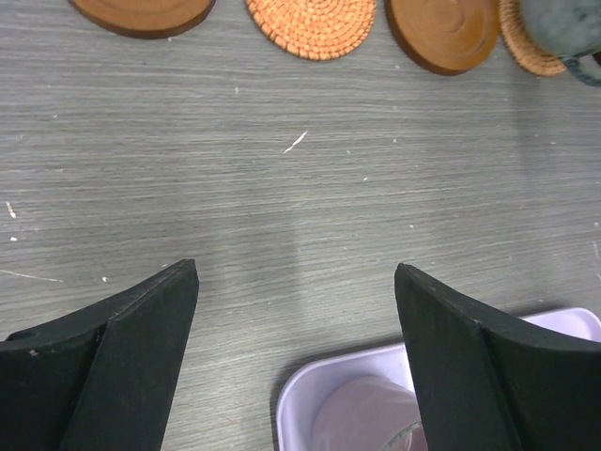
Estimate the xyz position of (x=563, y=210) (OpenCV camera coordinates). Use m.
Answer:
(0.249, -0.015, 0.344)

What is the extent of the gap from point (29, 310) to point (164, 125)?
0.461ft

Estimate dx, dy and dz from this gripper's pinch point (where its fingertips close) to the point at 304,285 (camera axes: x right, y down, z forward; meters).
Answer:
(0.005, 0.025, 0.117)

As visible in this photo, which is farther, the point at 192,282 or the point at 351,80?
the point at 351,80

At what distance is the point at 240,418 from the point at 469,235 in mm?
229

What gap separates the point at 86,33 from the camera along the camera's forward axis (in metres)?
0.237

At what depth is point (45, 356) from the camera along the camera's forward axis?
0.198 ft

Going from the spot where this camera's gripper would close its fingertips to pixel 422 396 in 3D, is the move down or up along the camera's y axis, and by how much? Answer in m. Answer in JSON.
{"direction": "down", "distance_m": 0.037}

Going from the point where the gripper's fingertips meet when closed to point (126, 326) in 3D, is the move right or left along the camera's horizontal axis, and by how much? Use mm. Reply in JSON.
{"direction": "left", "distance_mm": 40}

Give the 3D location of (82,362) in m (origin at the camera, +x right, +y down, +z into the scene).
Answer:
(-0.042, 0.026, 0.071)

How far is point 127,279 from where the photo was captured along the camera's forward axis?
0.766ft

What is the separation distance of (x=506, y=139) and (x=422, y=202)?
0.361 ft

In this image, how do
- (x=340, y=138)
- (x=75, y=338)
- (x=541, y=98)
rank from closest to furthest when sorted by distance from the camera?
(x=75, y=338), (x=340, y=138), (x=541, y=98)

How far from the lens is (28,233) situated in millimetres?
220

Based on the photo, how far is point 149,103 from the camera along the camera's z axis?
0.245 meters

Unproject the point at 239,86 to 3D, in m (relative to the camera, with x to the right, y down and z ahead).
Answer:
(-0.044, -0.101, 0.264)

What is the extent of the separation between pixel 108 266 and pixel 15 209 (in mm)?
62

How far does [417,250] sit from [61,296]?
0.252 m

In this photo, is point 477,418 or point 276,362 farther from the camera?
point 276,362

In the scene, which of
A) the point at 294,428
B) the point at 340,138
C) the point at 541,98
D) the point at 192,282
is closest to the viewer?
the point at 192,282

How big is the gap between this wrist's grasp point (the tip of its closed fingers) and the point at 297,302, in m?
0.120

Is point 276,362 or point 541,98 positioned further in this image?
point 541,98

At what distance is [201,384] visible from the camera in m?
0.241

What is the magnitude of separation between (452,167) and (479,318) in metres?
0.250

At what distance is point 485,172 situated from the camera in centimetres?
32.1

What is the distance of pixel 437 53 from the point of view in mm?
304

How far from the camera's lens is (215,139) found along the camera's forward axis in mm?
256
